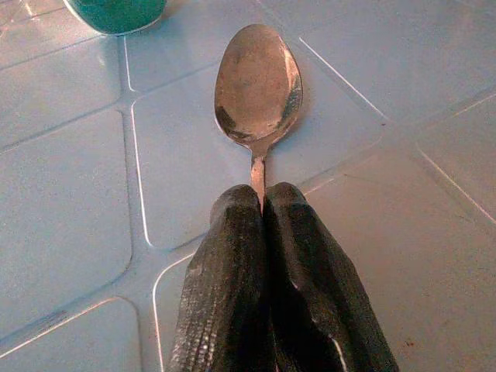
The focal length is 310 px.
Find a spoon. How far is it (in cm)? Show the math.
Pixel: (259, 86)
Opposite edges: (214, 99), (290, 128)
Size in pixels = sqrt((290 - 214)^2 + (128 - 99)^2) = 81 px
Physical size: about 3.8 cm
Distance = focal length * physical size / size in pixels = 310 * 3.8 / 81 = 14.5 cm
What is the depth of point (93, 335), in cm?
9.4
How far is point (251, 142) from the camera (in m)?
0.132
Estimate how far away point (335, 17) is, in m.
0.211
